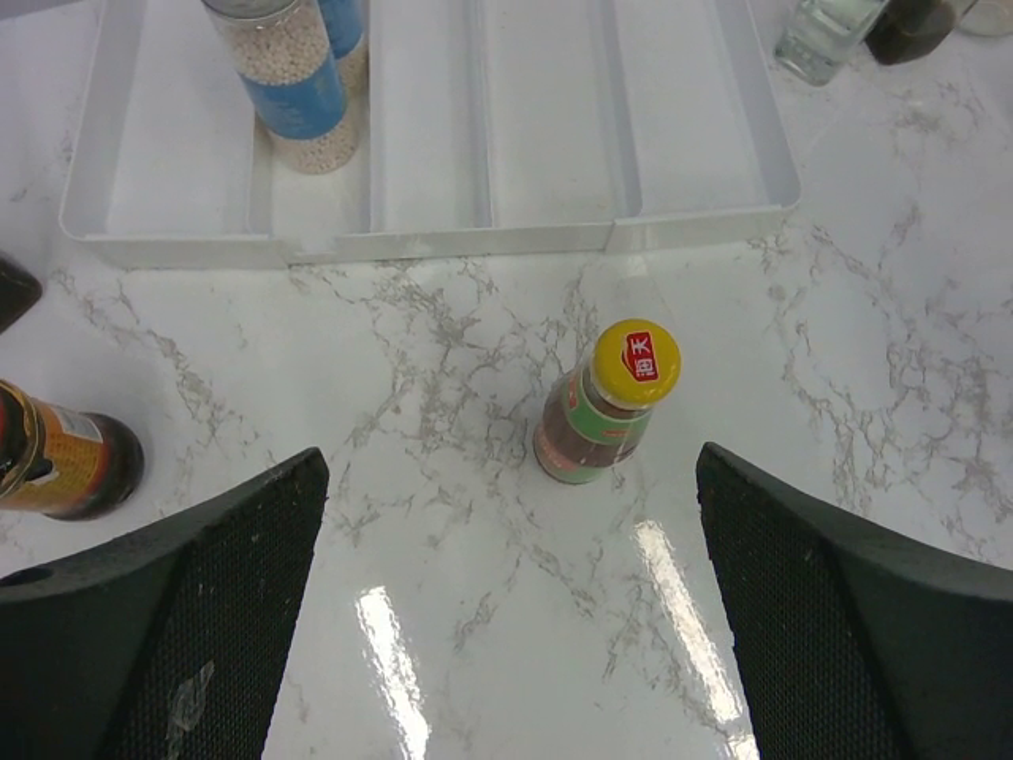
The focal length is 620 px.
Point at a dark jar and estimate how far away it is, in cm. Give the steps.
Location: (64, 463)
Opposite edges: (54, 517), (74, 410)
Size in the image = √((74 − 54)² + (517 − 410)²) = 109 px
True size ≈ 6.1 cm
Depth = focal length × true size ÷ size in the image = 620 × 6.1 ÷ 109 = 34.7 cm
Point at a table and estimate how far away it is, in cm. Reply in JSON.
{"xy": [475, 634], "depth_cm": 37.8}
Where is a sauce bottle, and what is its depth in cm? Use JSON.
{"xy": [586, 440], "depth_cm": 28.6}
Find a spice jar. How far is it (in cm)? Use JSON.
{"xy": [296, 98], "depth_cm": 37.8}
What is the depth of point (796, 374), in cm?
43.0
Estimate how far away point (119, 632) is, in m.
0.074
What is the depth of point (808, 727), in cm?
9.2
